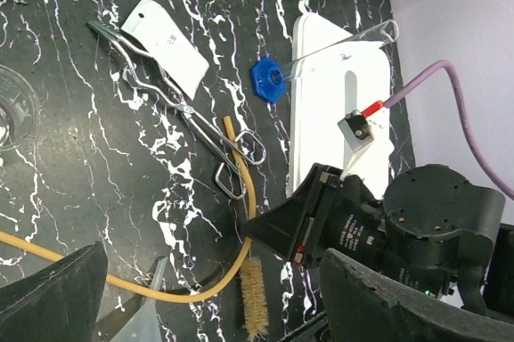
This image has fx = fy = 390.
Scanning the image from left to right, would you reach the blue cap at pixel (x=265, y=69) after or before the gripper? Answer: After.
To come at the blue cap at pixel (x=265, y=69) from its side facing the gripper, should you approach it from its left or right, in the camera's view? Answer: Left.
